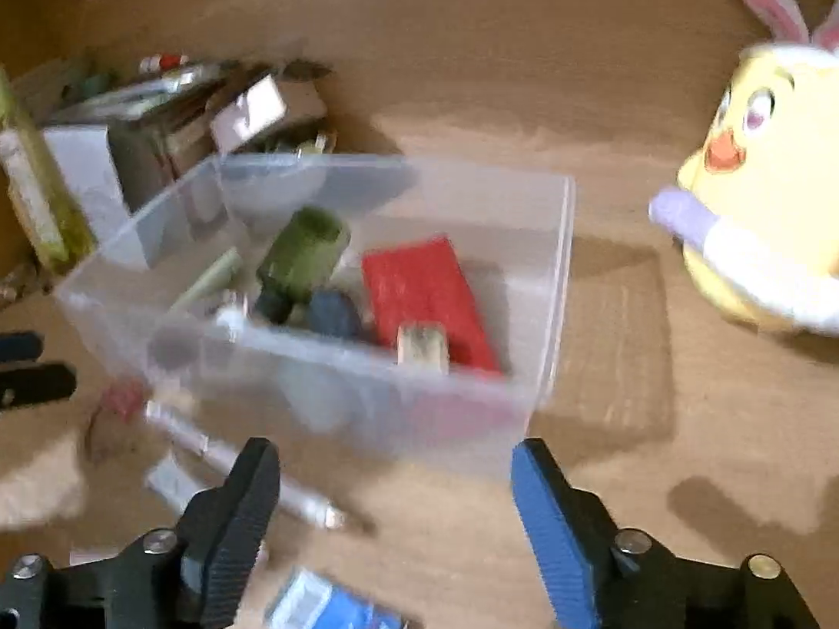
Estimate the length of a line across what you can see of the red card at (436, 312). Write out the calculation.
Real size ≈ 5.8 cm
Opposite edges: (375, 330), (476, 301)
Apparent size = √((476 − 375)² + (330 − 301)²) = 105 px
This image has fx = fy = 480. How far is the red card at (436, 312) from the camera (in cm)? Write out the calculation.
Distance = focal length × real size / apparent size = 480 × 5.8 / 105 = 26.5 cm
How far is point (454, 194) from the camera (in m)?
0.277
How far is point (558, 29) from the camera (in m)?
0.277
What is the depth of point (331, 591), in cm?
16.6
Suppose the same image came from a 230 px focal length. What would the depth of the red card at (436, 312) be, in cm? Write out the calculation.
Distance = focal length × real size / apparent size = 230 × 5.8 / 105 = 12.7 cm
